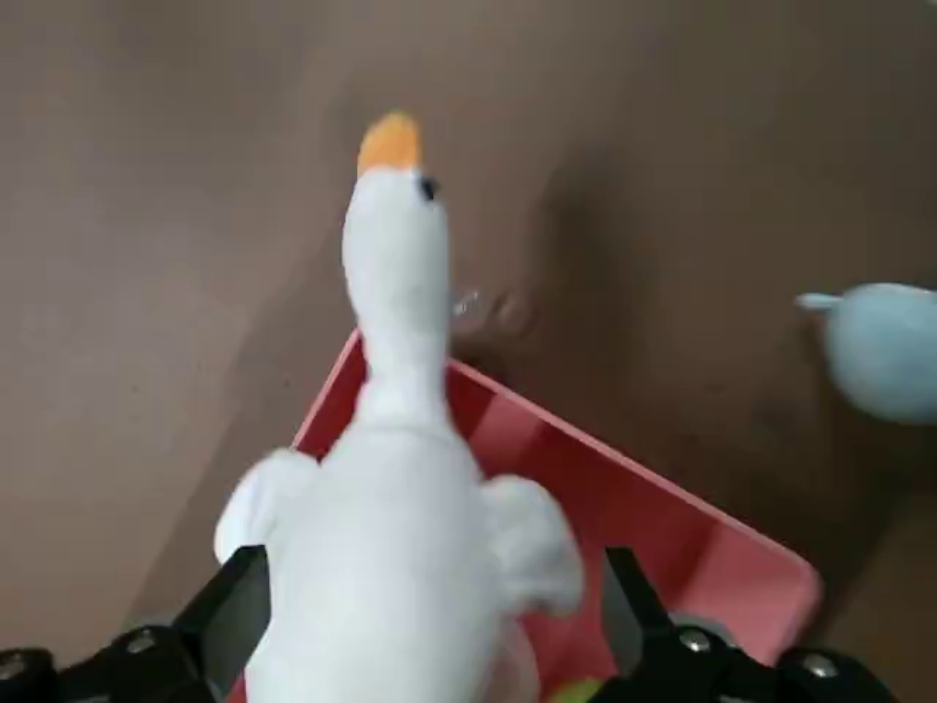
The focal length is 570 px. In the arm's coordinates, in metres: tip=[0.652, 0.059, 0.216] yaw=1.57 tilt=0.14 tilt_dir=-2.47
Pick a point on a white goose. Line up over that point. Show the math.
White goose: at (388, 513)
Where the gripper would land: (459, 503)
Gap right in the picture ≈ -0.024 m
Gap up in the picture ≈ -0.001 m
Picture right, in the arm's axes = (cos(yaw), sin(yaw)) = (cos(1.57), sin(1.57)) = (0.001, 1.000)
Picture up, in the arm's axes = (-sin(yaw), cos(yaw)) = (-1.000, 0.001)
Move = gap right × picture right + gap up × picture up = -0.024 × (0.001, 1.000) + (-0.001) × (-1.000, 0.001) = (0.001, -0.024) m
Goal = tip + move = (0.652, 0.059) + (0.001, -0.024) = (0.653, 0.035) m
Length of the move = √(0.001² + (-0.024)²) = 0.024 m
Already lined up (within 0.02 m)? 0.024 ≥ 0.02, so no
